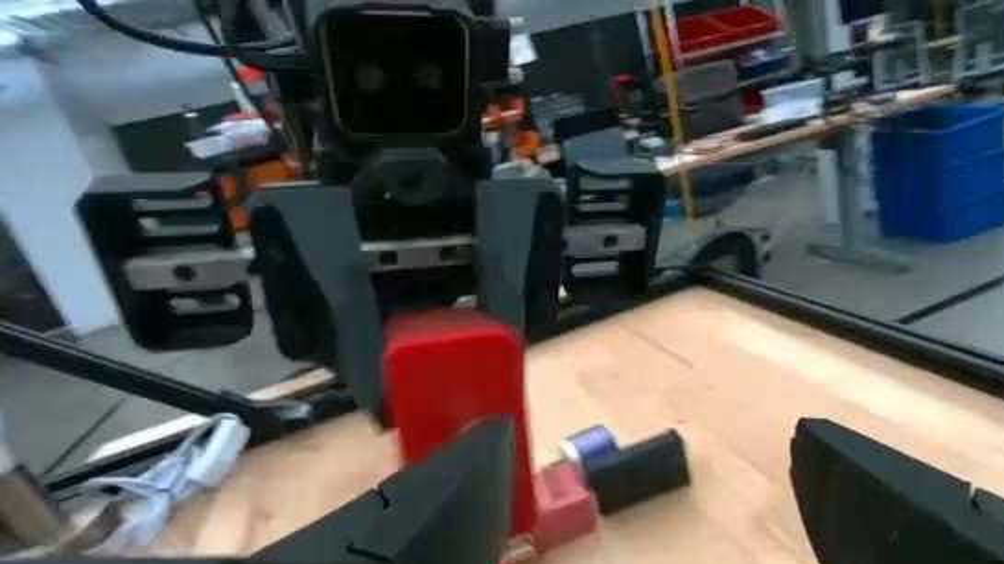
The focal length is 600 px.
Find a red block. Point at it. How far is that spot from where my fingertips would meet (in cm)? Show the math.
Where the fingertips would meet: pixel (650, 436), depth ~ 10.9 cm
Red block: pixel (566, 505), depth ~ 34.7 cm
Forward = object depth - fingertip depth = 34.7 - 10.9 = 23.8 cm
Right of the fingertips ~ -2.6 cm
Down from the fingertips ~ 8.1 cm
Distance = sqrt(forward**2 + right**2 + down**2) = sqrt(23.8**2 + (-2.6)**2 + 8.1**2) = 25.3 cm
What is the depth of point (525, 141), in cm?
229.2
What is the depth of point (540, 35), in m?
4.705
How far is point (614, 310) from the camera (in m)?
0.698
